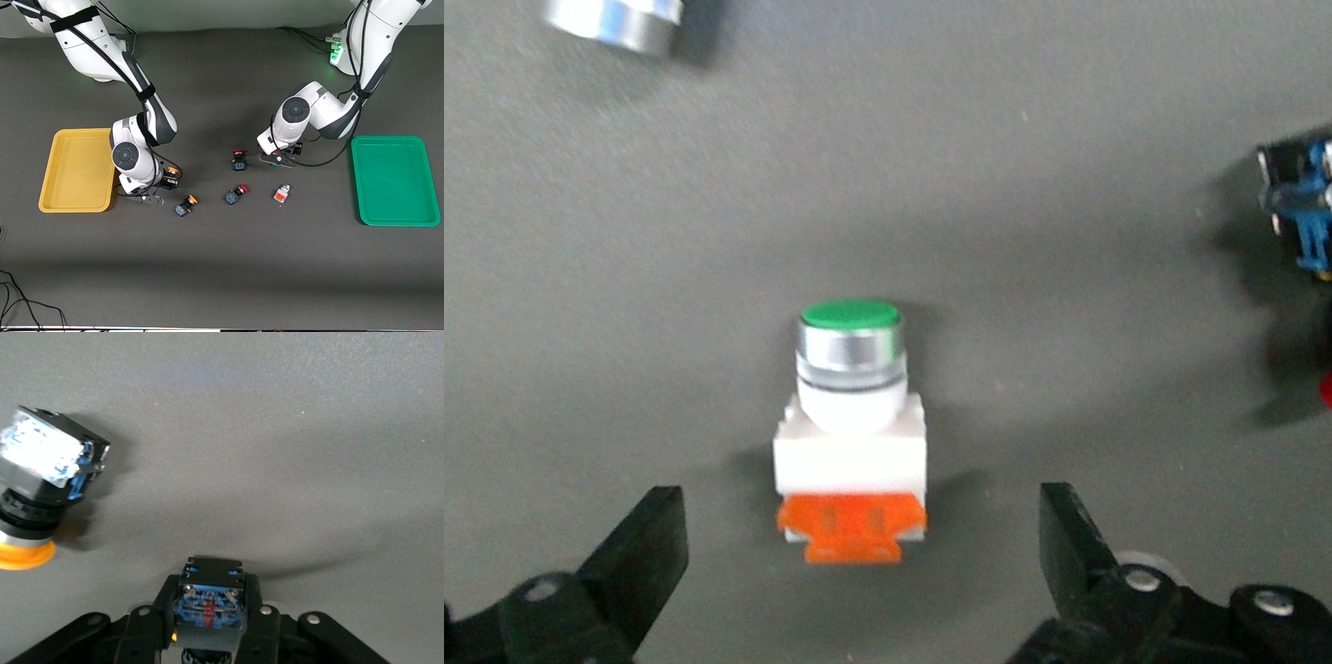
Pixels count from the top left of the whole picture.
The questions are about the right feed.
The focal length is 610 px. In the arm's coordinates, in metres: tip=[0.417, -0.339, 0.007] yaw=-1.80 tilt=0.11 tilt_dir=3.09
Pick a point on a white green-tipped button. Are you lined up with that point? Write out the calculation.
White green-tipped button: pixel (851, 430)
Where the gripper would land: (864, 524)
Gap right in the picture ≈ -0.001 m
Gap up in the picture ≈ 0.032 m
Picture right, in the arm's axes = (cos(yaw), sin(yaw)) = (cos(-1.80), sin(-1.80)) = (-0.227, -0.974)
Picture up, in the arm's axes = (-sin(yaw), cos(yaw)) = (0.974, -0.227)
Move = gap right × picture right + gap up × picture up = -0.001 × (-0.227, -0.974) + 0.032 × (0.974, -0.227) = (0.031, -0.006) m
Target = tip + move = (0.417, -0.339) + (0.031, -0.006) = (0.448, -0.345) m
Distance to move = √(0.031² + (-0.006)²) = 0.032 m
Lined up (within 0.02 m)? 0.032 ≥ 0.02, so no
